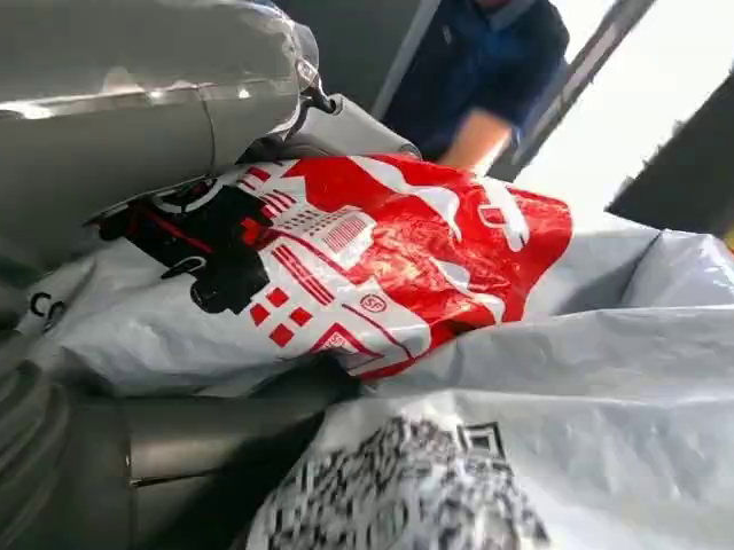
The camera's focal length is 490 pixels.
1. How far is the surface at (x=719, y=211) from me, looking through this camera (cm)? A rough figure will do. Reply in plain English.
From the look of it, the surface at (x=719, y=211) is 26cm from the camera.
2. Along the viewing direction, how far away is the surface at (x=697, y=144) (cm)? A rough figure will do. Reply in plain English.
The surface at (x=697, y=144) appears at a camera distance of 26cm.
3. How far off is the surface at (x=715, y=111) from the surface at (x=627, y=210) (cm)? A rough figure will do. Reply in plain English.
The straight-line distance between the surface at (x=627, y=210) and the surface at (x=715, y=111) is 7cm.
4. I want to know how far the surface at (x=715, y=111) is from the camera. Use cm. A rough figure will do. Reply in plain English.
The camera is separated from the surface at (x=715, y=111) by 25cm.
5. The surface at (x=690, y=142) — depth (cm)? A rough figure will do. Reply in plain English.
The surface at (x=690, y=142) has a depth from the camera of 26cm.
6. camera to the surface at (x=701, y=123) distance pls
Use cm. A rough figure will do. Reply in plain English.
From the lens, the surface at (x=701, y=123) is about 26cm away.
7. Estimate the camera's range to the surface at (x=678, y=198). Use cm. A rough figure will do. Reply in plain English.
From the lens, the surface at (x=678, y=198) is about 27cm away.
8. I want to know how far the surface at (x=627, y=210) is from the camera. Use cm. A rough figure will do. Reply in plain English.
Relative to the camera, the surface at (x=627, y=210) sits at a depth of 28cm.
